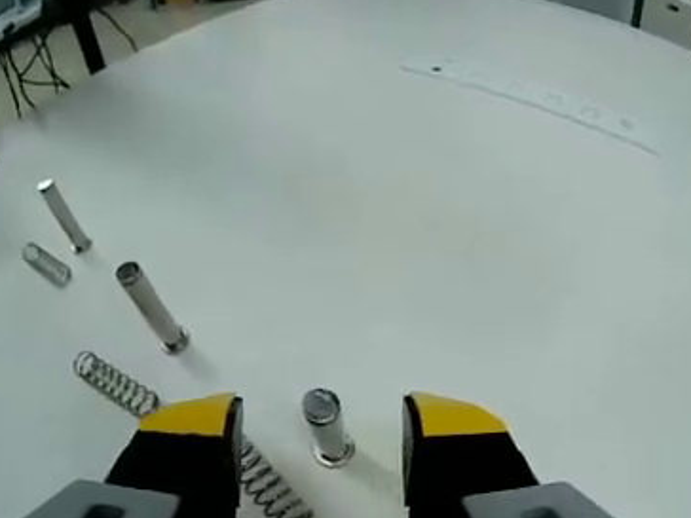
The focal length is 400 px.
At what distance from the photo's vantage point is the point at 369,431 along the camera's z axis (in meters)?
0.16

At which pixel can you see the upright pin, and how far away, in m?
(329, 433), 0.120 m

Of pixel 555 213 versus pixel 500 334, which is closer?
pixel 500 334

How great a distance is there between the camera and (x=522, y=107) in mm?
344

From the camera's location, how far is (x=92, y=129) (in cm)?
37.1

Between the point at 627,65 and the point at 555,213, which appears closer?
the point at 555,213

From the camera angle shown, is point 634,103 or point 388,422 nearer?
point 388,422

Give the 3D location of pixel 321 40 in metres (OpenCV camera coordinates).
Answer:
(-0.028, -0.300, 0.495)

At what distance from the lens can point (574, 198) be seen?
25.1 cm

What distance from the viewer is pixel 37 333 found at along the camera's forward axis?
19.3cm

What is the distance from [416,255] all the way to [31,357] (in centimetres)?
23.8

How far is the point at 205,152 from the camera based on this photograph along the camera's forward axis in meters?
0.31

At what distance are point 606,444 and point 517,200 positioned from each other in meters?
0.17

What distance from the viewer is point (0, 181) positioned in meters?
0.32

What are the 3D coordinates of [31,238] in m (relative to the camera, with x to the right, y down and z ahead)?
(-0.253, -0.011, 0.253)

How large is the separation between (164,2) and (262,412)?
217.30 inches

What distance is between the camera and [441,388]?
0.17 meters

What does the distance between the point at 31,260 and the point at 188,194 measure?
13.4 cm
